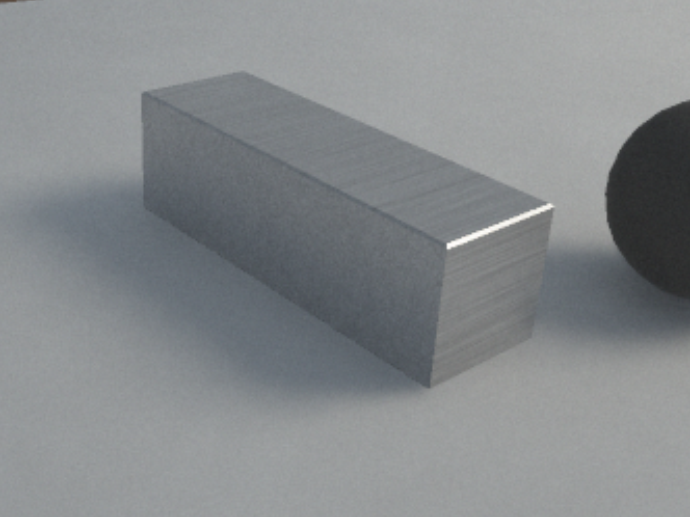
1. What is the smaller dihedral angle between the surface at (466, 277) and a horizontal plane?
90°
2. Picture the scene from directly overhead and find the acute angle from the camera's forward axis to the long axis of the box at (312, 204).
45°
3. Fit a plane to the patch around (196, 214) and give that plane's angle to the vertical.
0°
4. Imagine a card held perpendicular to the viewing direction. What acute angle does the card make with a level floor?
62°
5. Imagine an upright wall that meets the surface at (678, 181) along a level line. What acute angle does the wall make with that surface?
27°
